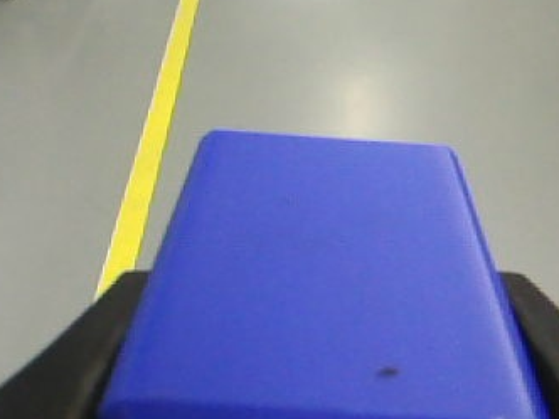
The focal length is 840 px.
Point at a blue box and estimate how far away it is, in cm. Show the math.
Position in the image: (324, 392)
Edge pixels: (125, 344), (522, 344)
Span in the image = 522 - 125 = 397 px
True span ≈ 4.6 cm
Depth = focal length × true span / span in the image = 840 × 4.6 / 397 = 9.7 cm
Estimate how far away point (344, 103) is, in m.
2.057
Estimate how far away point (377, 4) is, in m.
2.554
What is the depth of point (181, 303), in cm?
10.2
